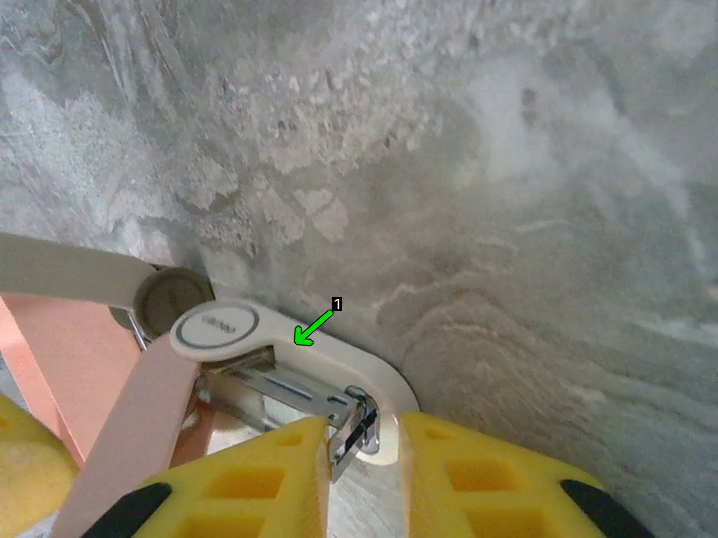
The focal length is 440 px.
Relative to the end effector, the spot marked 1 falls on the left.
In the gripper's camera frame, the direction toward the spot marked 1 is up.
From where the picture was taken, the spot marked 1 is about four inches away.
